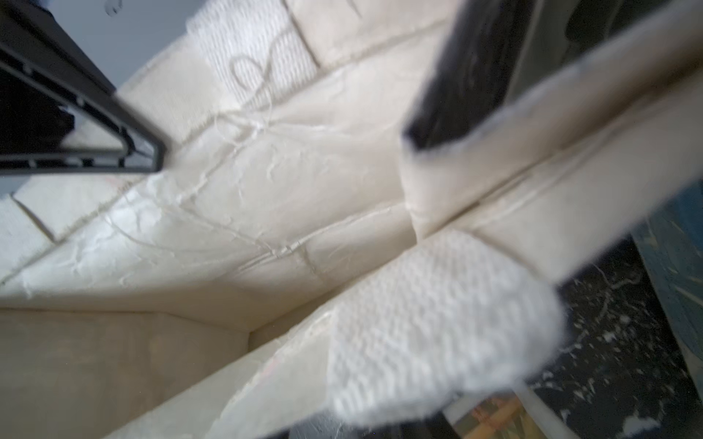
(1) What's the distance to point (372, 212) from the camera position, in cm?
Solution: 17.2 cm or so.
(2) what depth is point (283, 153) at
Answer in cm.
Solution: I'd estimate 12.2 cm.
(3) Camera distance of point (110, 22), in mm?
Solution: Close to 396 mm.
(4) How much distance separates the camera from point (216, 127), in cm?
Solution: Approximately 10.8 cm.
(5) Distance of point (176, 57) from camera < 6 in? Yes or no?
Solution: yes
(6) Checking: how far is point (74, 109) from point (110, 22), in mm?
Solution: They're about 483 mm apart.
